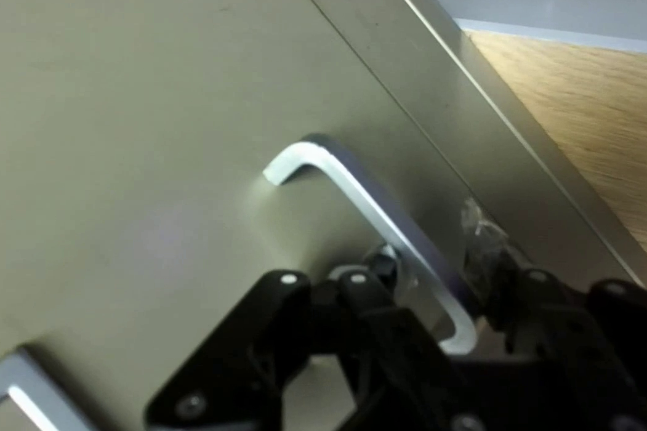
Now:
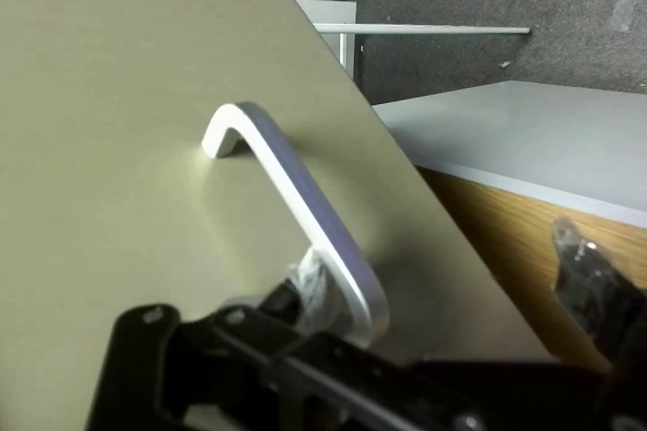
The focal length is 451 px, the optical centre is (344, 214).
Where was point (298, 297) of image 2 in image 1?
on the gripper
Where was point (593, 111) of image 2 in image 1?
out of view
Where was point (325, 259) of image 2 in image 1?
moved
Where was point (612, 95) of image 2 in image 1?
out of view
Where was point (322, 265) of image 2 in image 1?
moved
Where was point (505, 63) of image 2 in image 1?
out of view
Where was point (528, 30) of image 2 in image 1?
out of view
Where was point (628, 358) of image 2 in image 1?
on the gripper
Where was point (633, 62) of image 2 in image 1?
out of view
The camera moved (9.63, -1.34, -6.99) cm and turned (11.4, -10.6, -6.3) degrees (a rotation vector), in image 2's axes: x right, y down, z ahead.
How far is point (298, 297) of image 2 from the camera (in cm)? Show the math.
Match in image 1: it moves with the camera, so can't triangulate
Estimated depth ≈ 12.1 cm
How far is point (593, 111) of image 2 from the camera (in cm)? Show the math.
Match in image 1: out of view, so can't triangulate
Estimated depth ≈ 72.9 cm
